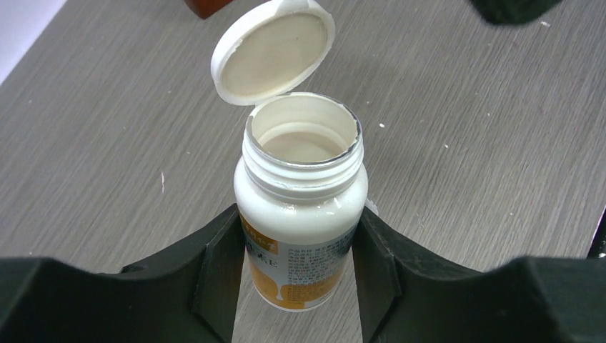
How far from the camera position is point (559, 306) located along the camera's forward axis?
33 millimetres

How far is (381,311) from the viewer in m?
0.091

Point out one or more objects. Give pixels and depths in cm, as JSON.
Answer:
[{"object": "hinged cap", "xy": [274, 50], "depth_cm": 9.1}, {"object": "white pill bottle", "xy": [300, 214], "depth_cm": 9.7}]

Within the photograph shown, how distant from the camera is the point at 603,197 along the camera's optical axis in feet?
0.812

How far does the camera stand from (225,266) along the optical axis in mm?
104

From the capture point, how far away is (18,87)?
43.1 centimetres

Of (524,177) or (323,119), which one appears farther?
(524,177)

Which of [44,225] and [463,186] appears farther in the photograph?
[44,225]

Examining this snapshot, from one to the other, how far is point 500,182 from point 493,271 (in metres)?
0.267

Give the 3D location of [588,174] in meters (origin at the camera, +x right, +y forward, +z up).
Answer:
(0.238, 0.254, -0.001)

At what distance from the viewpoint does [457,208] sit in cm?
26.8

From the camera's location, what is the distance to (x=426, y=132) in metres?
0.293

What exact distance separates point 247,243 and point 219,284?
26 mm

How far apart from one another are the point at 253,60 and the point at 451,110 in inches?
10.18

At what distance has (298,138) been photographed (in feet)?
0.361

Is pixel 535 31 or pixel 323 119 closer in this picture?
pixel 323 119

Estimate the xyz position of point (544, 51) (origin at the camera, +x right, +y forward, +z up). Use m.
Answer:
(0.231, 0.291, 0.115)

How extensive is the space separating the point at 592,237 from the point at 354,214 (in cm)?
25.5
